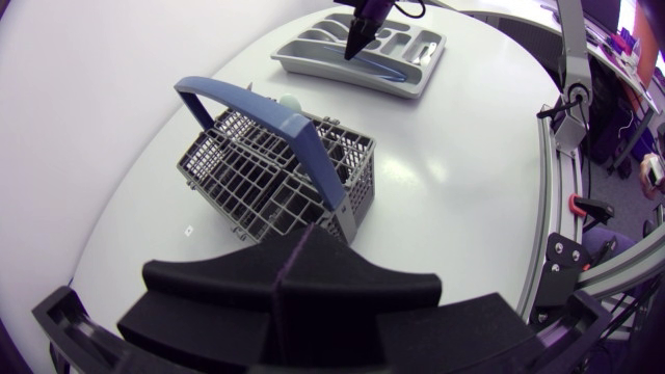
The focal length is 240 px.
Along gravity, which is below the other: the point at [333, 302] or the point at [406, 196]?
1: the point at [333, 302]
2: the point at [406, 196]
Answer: 2
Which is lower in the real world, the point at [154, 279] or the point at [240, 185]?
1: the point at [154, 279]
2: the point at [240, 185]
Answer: 2
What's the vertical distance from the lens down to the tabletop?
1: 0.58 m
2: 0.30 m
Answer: 2
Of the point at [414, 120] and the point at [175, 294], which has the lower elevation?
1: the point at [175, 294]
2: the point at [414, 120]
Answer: 2
